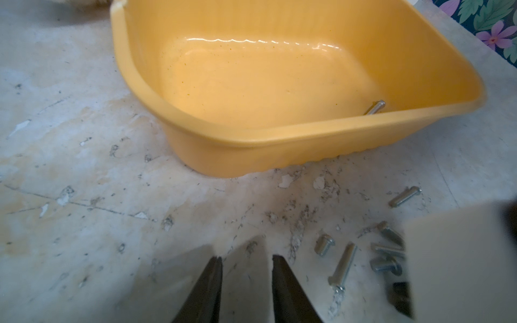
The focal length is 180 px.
Find the gripper displacement, left-right and up-down in the camera view, that aligns it with the screw at pixel column 336, row 279. Round it. Answer in a sentence.
Answer: Move the gripper 6 cm right and 3 cm down.
